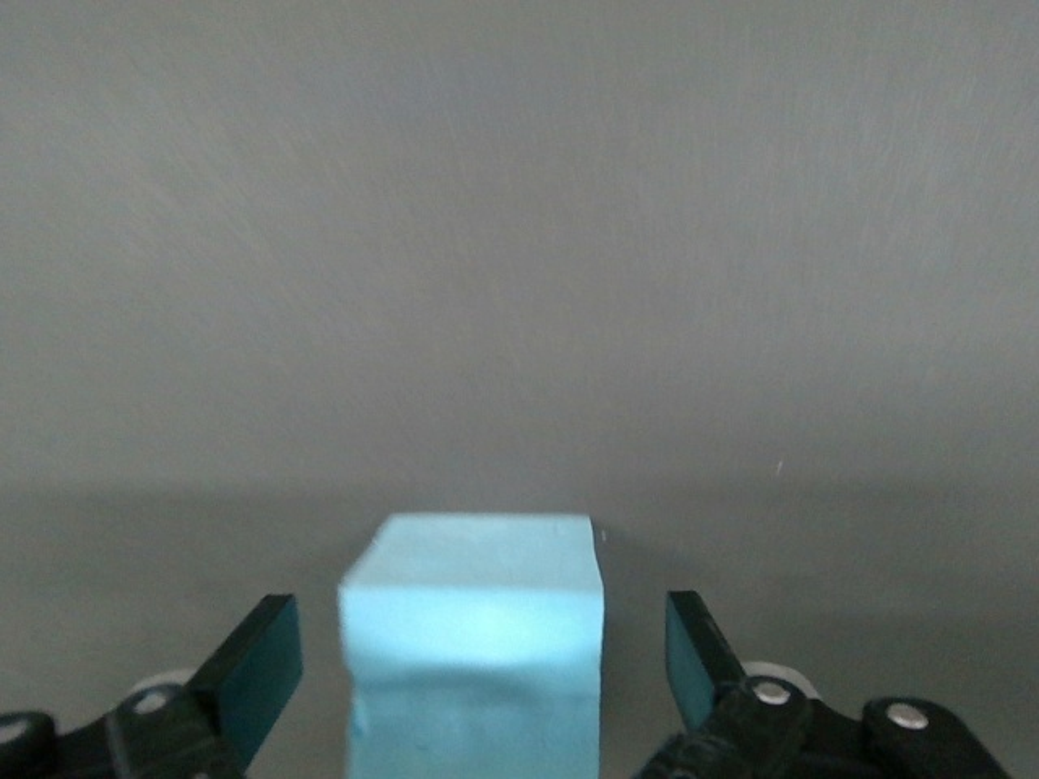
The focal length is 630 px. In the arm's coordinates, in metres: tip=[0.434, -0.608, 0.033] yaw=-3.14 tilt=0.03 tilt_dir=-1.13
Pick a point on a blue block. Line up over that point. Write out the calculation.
Blue block: pixel (471, 615)
Spot straight below the gripper: (485, 634)
Error right in the image ≈ 0.000 m
Error up in the image ≈ 0.017 m
Image right, in the arm's axes = (cos(yaw), sin(yaw)) = (cos(-3.14), sin(-3.14)) = (-1.000, -0.002)
Image up, in the arm's axes = (-sin(yaw), cos(yaw)) = (0.002, -1.000)
Move = error right · image right + error up · image up = 0.000 · (-1.000, -0.002) + 0.017 · (0.002, -1.000) = (0.000, -0.017) m
New position = tip + move = (0.434, -0.608) + (0.000, -0.017) = (0.434, -0.625) m
Length of the move = √(0.000² + (-0.017)²) = 0.017 m
Lined up before moving (within 0.02 m)? 0.017 < 0.02, so yes
